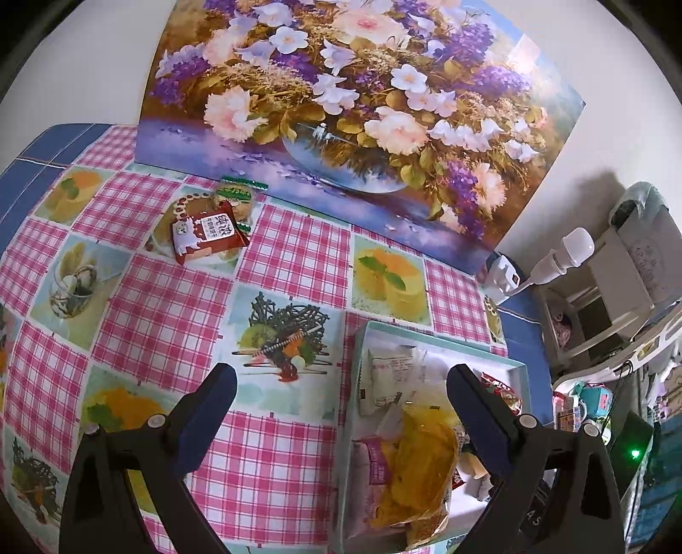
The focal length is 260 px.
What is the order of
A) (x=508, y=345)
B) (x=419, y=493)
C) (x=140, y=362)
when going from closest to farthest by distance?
1. (x=419, y=493)
2. (x=140, y=362)
3. (x=508, y=345)

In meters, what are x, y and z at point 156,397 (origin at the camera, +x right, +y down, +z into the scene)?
(-0.158, 0.090, 0.170)

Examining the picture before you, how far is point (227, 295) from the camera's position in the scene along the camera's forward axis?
0.245 meters

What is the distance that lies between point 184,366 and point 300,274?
0.518 ft

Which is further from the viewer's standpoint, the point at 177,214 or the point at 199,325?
the point at 177,214

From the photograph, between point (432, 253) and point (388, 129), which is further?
point (432, 253)

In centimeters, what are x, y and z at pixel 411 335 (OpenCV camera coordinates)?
(7.9, 4.7, 27.7)

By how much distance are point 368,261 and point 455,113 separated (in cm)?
23.3

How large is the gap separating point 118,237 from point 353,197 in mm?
306

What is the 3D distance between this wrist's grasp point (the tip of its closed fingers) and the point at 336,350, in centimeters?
13.5

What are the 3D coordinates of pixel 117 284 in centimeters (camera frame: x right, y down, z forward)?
(-22.8, -0.8, 19.6)

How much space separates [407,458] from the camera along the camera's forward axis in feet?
0.547

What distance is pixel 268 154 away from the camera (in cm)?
29.2

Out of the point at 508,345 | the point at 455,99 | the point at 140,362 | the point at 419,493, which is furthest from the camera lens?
the point at 508,345

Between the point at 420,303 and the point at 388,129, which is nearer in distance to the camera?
the point at 388,129

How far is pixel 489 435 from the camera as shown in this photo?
6.8cm

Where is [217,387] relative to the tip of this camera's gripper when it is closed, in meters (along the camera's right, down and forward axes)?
(-0.047, 0.001, -0.043)

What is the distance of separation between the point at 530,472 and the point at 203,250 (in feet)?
0.958

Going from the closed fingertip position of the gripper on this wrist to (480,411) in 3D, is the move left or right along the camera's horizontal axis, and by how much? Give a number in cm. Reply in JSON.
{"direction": "right", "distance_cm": 5.1}

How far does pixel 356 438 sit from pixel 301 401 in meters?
0.060

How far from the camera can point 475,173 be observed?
0.996ft

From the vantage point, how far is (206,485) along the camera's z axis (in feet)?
0.494

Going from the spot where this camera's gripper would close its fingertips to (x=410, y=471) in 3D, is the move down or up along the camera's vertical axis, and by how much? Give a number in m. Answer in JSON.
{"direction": "down", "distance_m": 0.099}

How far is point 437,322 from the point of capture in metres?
0.335

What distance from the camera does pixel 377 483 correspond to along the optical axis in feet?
0.561

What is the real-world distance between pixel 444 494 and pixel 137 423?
0.255 meters

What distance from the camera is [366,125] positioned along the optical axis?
0.269 meters
